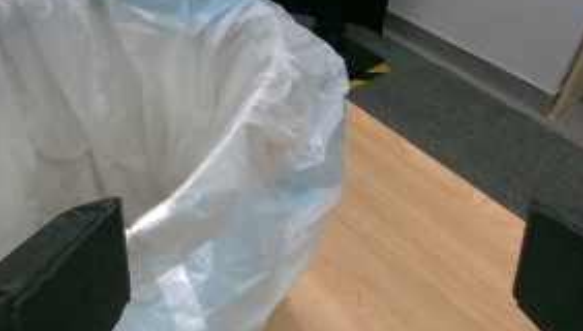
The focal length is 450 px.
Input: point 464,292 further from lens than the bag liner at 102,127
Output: yes
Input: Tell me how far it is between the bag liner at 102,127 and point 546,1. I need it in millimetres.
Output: Approximately 1401 mm.
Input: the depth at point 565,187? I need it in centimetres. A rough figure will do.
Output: Maybe 125 cm.
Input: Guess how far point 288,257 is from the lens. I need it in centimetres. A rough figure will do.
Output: 20 cm, roughly.
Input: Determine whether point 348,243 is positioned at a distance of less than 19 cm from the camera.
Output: no
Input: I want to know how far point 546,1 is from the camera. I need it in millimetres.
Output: It's about 1324 mm away.
